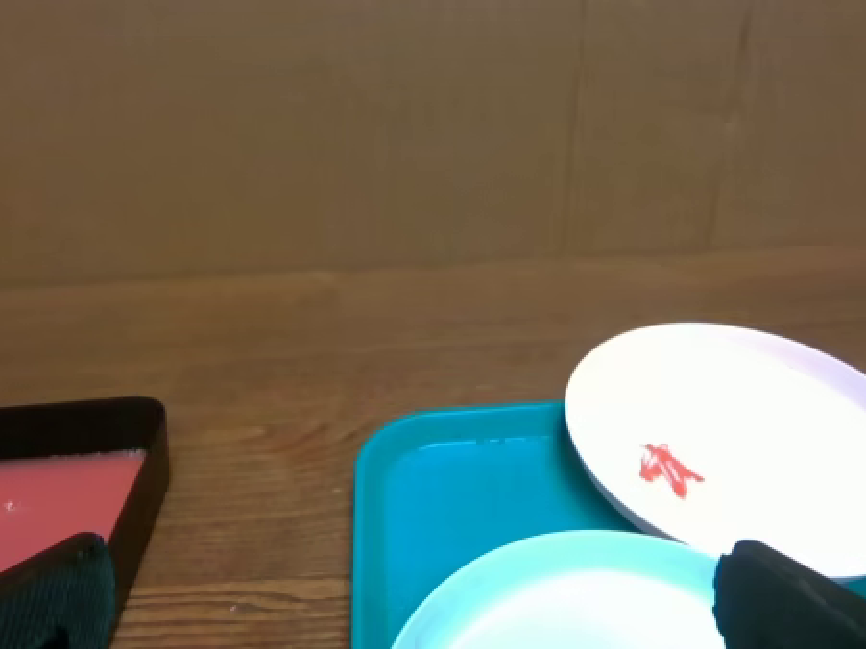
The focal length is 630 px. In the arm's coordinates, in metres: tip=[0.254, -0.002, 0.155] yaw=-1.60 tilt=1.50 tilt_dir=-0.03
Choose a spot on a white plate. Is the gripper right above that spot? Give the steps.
White plate: pixel (761, 442)
Going straight down, the gripper lands: below the image
Offset right in the image ~ 0.190 m
Offset up in the image ~ 0.211 m
Image right, in the arm's axes = (cos(yaw), sin(yaw)) = (cos(-1.60), sin(-1.60)) = (-0.029, -1.000)
Image up, in the arm's axes = (-sin(yaw), cos(yaw)) = (1.000, -0.029)
Move = offset right * image right + offset up * image up = 0.190 * (-0.029, -1.000) + 0.211 * (1.000, -0.029) = (0.205, -0.196) m
Target = tip + move = (0.254, -0.002) + (0.205, -0.196) = (0.459, -0.198) m
Distance to move = sqrt(0.205**2 + (-0.196)**2) = 0.284 m
Lined up (within 0.02 m)? 0.284 >= 0.02, so no
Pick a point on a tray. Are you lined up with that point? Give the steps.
Tray: pixel (436, 482)
Going straight down, the gripper lands: below the image
Offset right in the image ~ 0.006 m
Offset up in the image ~ 0.195 m
Image right, in the arm's axes = (cos(yaw), sin(yaw)) = (cos(-1.60), sin(-1.60)) = (-0.029, -1.000)
Image up, in the arm's axes = (-sin(yaw), cos(yaw)) = (1.000, -0.029)
Move = offset right * image right + offset up * image up = 0.006 * (-0.029, -1.000) + 0.195 * (1.000, -0.029) = (0.195, -0.012) m
Target = tip + move = (0.254, -0.002) + (0.195, -0.012) = (0.449, -0.014) m
Distance to move = sqrt(0.195**2 + (-0.012)**2) = 0.195 m
Lined up (within 0.02 m)? 0.195 >= 0.02, so no
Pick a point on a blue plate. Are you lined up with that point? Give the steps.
Blue plate: pixel (569, 619)
Going straight down, the gripper lands: below the image
Offset right in the image ~ 0.061 m
Offset up in the image ~ 0.106 m
Image right, in the arm's axes = (cos(yaw), sin(yaw)) = (cos(-1.60), sin(-1.60)) = (-0.029, -1.000)
Image up, in the arm's axes = (-sin(yaw), cos(yaw)) = (1.000, -0.029)
Move = offset right * image right + offset up * image up = 0.061 * (-0.029, -1.000) + 0.106 * (1.000, -0.029) = (0.104, -0.064) m
Target = tip + move = (0.254, -0.002) + (0.104, -0.064) = (0.358, -0.066) m
Distance to move = sqrt(0.104**2 + (-0.064)**2) = 0.122 m
Lined up (within 0.02 m)? 0.122 >= 0.02, so no
